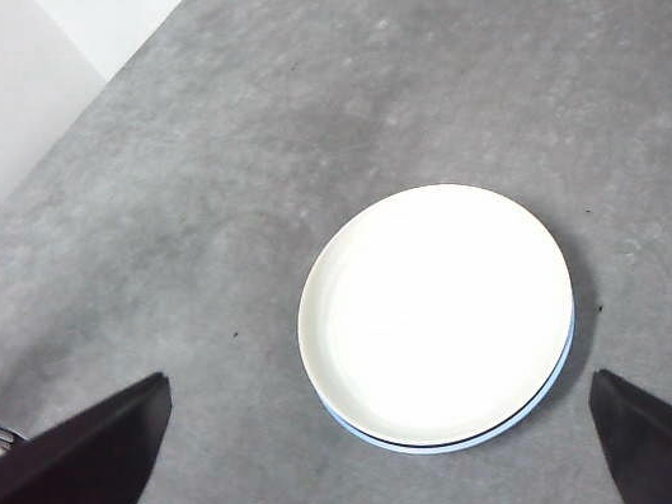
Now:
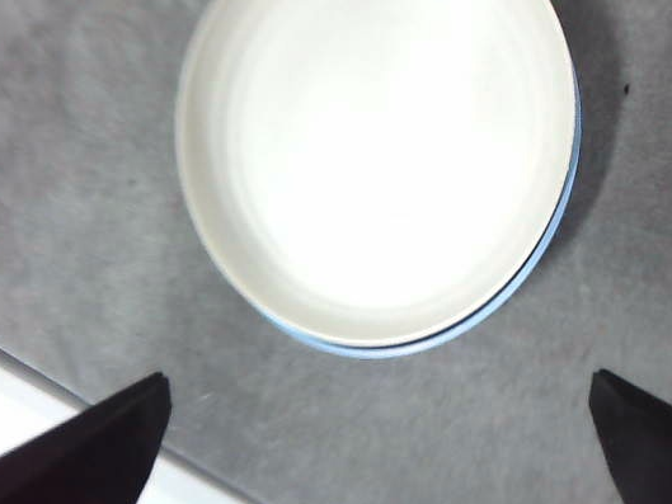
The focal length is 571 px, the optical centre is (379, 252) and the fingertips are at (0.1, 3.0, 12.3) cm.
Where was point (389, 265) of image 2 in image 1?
[431, 399]
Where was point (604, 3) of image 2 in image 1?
[586, 261]
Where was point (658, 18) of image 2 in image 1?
[618, 273]
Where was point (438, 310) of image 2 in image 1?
[468, 429]
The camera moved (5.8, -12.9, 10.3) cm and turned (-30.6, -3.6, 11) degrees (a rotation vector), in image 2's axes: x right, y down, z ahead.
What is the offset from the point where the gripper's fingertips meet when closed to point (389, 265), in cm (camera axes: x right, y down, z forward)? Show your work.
Same point in image 1: (431, 399)
Lens distortion: small
Without the rotation = (431, 399) rotated by (30.6, 3.6, -11) degrees = (466, 71)
Shift in y = 71 - 265 = -194 px
Pixels from centre = 71 - 252 = -181 px
Depth = (focal length * move down - pixels from centre * move ahead) / shift = (571 * (-12.9) - (-181) * 10.3) / (-194) = (-7365.9 - (-1864.3)) / (-194) = -5501.6 / (-194) = 28.4 cm
Right of the camera = (x - centre x) * depth / focal length = (389 - 379) * 28.4 / 571 = 0.5 cm
Down from the camera = (y - centre y) * depth / focal length = (265 - 252) * 28.4 / 571 = 0.6 cm
From the fingertips = (right, down, depth) - fingertips = (0.5, 0.6, 28.4) - (0.1, 3.0, 12.3) = (0.4, -2.4, 16.1) cm
Would the fingertips close on that exact spot? no
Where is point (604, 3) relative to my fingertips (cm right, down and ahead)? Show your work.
Same point in image 1: (586, 261)
Lens distortion: small
Without the rotation = (586, 261) rotated by (30.6, 3.6, -11) degrees = (633, -133)
Shift in y = -133 - 3 = -136 px
Pixels from centre = -133 - 252 = -385 px
Depth = (focal length * move down - pixels from centre * move ahead) / shift = (571 * (-12.9) - (-385) * 10.3) / (-136) = (-7365.9 - (-3965.5)) / (-136) = -3400.4 / (-136) = 25.0 cm
Right of the camera ~ 9.7 cm
Down from the camera ~ -10.8 cm
From the fingertips = (right, down, depth) - fingertips = (9.7, -10.8, 25.0) - (0.1, 3.0, 12.3) = (9.6, -13.8, 12.7) cm
Would the fingertips close on that exact spot? no
